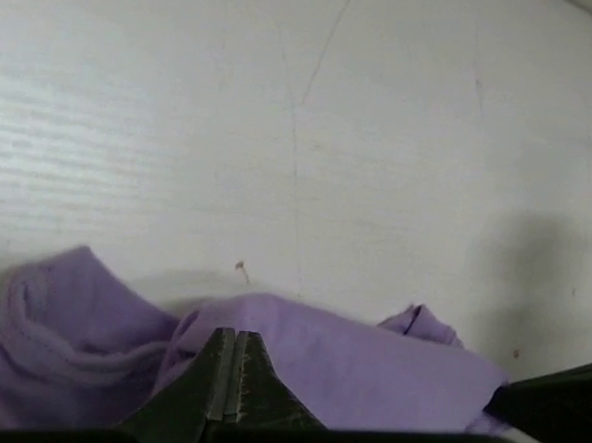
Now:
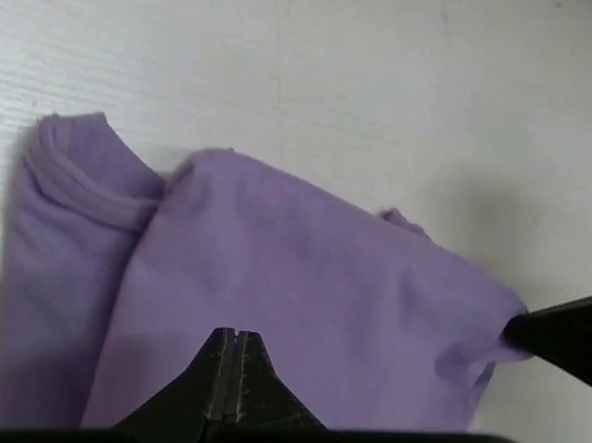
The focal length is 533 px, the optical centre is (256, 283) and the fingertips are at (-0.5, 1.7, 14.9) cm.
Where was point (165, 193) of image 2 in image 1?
[166, 330]
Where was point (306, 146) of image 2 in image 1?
[326, 249]
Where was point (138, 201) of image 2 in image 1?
[133, 353]
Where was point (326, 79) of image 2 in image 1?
[348, 168]
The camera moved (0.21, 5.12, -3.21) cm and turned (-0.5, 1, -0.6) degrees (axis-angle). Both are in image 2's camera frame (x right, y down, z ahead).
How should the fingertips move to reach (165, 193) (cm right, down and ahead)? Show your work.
Same point in image 1: (166, 330)
Lens distortion: small
Corrected for the turn = (166, 330) rotated by (0.5, -1, 0.6) degrees = (156, 324)
Shift in y = 324 - 193 = 131 px
Pixels from centre = 324 - 283 = 41 px
Depth = (focal length * move down - pixels from centre * move ahead) / shift = (533 * 5.12 - 41 * (-3.21)) / 131 = (2728.96 - (-131.61)) / 131 = 2860.57 / 131 = 21.8 cm
Right of the camera = (x - centre x) * depth / focal length = (165 - 256) * 21.8 / 533 = -3.7 cm
Down from the camera = (y - centre y) * depth / focal length = (193 - 283) * 21.8 / 533 = -3.7 cm
Offset = (right, down, depth) - fingertips = (-3.7, -3.7, 21.8) - (-0.5, 1.7, 14.9) = (-3.2, -5.4, 6.9) cm
If I closed now, would that point be between the fingertips? no
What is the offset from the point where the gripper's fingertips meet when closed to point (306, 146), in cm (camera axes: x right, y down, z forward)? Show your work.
Same point in image 1: (326, 249)
Lens distortion: small
Corrected for the turn = (326, 249) rotated by (0.5, -1, 0.6) degrees = (317, 245)
Shift in y = 245 - 146 = 99 px
Pixels from centre = 245 - 283 = -38 px
Depth = (focal length * move down - pixels from centre * move ahead) / shift = (533 * 5.12 - (-38) * (-3.21)) / 99 = (2728.96 - 121.98) / 99 = 2606.98 / 99 = 26.3 cm
Right of the camera = (x - centre x) * depth / focal length = (306 - 256) * 26.3 / 533 = 2.5 cm
Down from the camera = (y - centre y) * depth / focal length = (146 - 283) * 26.3 / 533 = -6.8 cm
Offset = (right, down, depth) - fingertips = (2.5, -6.8, 26.3) - (-0.5, 1.7, 14.9) = (3.0, -8.5, 11.4) cm
If I closed now, would that point be between the fingertips? no
